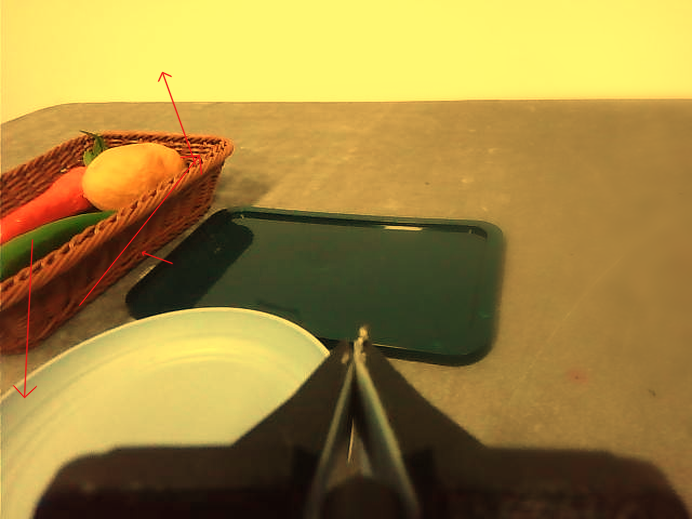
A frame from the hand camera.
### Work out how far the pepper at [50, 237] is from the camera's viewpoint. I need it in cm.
38.9

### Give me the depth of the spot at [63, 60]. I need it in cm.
86.1

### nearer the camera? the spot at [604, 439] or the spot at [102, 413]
spot at [604, 439]

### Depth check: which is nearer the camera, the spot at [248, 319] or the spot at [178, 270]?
spot at [248, 319]

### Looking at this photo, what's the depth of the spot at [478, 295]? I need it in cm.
32.9

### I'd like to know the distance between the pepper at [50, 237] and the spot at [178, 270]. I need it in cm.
10.4

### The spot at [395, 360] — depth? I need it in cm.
29.4

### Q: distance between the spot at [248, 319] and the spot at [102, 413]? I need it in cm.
9.6

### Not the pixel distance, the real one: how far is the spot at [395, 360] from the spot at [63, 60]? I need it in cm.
88.3

